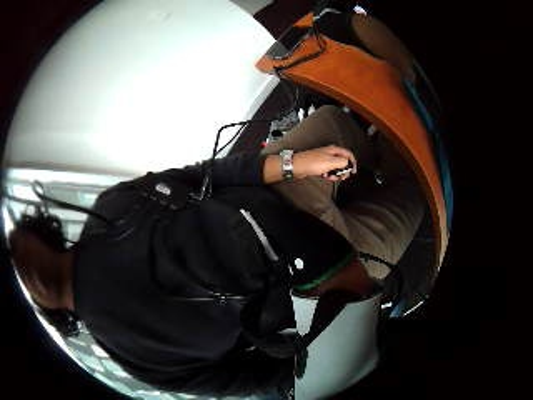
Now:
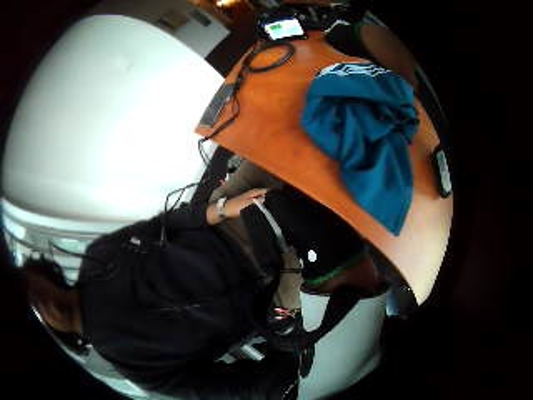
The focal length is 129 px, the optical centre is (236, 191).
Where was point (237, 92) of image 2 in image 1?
[318, 34]
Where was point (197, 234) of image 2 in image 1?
[248, 192]
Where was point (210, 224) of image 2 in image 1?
[266, 182]
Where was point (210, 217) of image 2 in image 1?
[269, 172]
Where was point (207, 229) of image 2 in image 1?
[262, 187]
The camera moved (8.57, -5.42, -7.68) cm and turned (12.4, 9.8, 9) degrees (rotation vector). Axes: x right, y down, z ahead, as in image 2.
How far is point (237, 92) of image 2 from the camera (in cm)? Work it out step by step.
In image 1: (318, 34)
Lens distortion: too large to triangulate
Depth ~ 27.2 cm
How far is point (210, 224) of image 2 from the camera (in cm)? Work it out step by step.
In image 1: (266, 182)
Lens distortion: small
Corrected for the turn = (266, 182) rotated by (-12.4, -9.8, -9) degrees = (244, 207)
Parallax in x = 244 - 210 = 34 px
Pixels from centre = 244 - 236 = 8 px
Depth = (focal length * move right - pixels from centre * move ahead) / parallax = (129 * 8.57 - 8 * (-7.68)) / 34 = (1105.53 - (-61.44)) / 34 = 1166.97 / 34 = 34.3 cm
